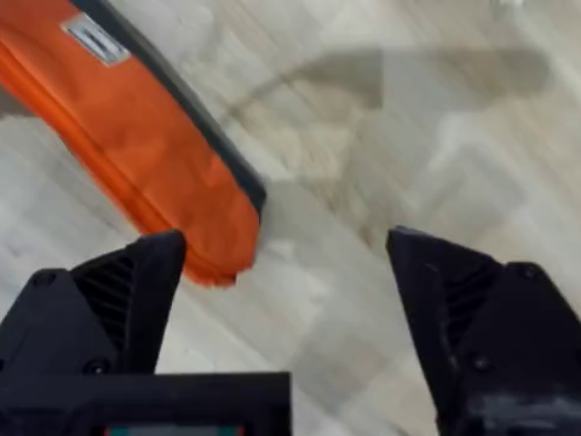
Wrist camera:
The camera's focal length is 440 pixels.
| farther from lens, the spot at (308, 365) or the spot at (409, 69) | the spot at (308, 365) |
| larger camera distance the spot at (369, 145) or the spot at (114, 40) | the spot at (369, 145) |
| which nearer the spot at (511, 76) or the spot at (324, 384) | the spot at (511, 76) |
